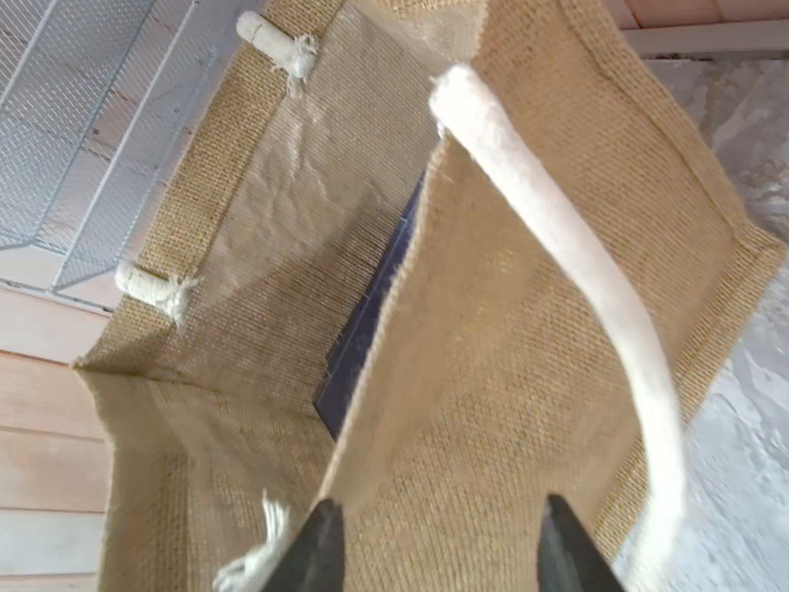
Operator: Project the fingertip-to-canvas bag @ (491,417) vector onto the approach axis: how long is it? No need to be exact. Say it as you would aloud.
Robot: Nine centimetres
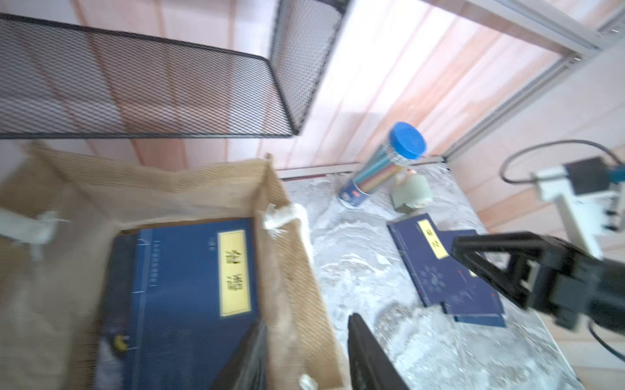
Operator: Project the fingertip-to-navy book @ (194,309) vector onto the approach axis: how long is it? No need to be exact. Say it as you would aloud.
Robot: Ten centimetres
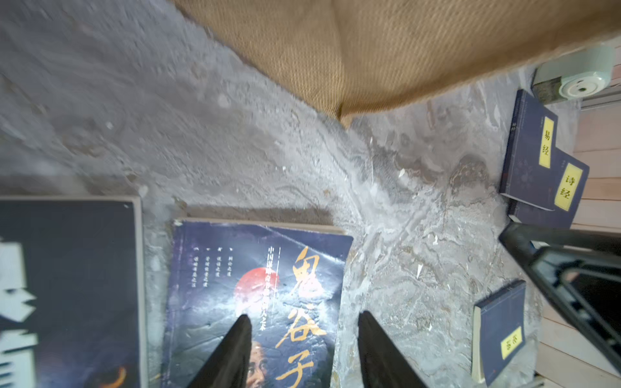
Operator: Project the fingertip-to-navy book @ (266,271) vector onto the approach axis: how long is it? No need to be exact. Say it as you would aloud.
Robot: Seven centimetres
